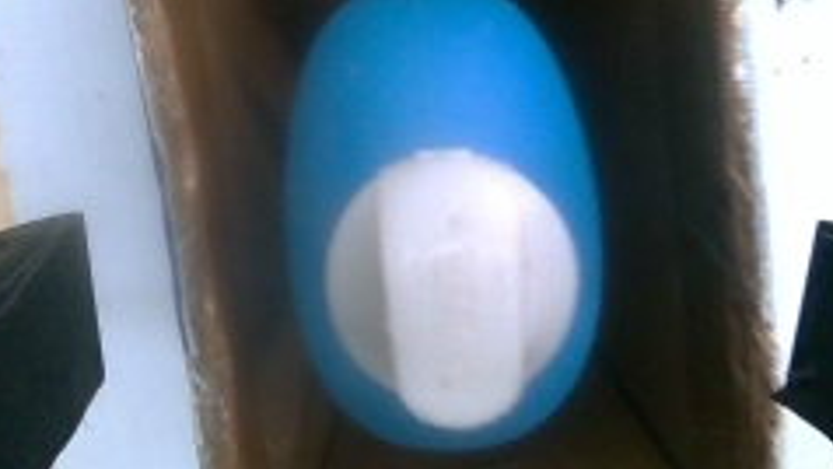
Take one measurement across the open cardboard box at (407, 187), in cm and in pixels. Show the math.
Actual size ≈ 9.8 cm
Opposite edges: (166, 207), (749, 161)
Size in pixels = √((749 − 166)² + (207 − 161)²) = 585 px
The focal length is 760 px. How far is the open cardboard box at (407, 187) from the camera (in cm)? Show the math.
Depth = focal length × actual size / size in pixels = 760 × 9.8 / 585 = 12.7 cm
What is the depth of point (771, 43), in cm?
27.7
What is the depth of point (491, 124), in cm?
11.3
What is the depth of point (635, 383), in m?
0.183
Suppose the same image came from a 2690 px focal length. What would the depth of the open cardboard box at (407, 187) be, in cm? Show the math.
Depth = focal length × actual size / size in pixels = 2690 × 9.8 / 585 = 45.1 cm
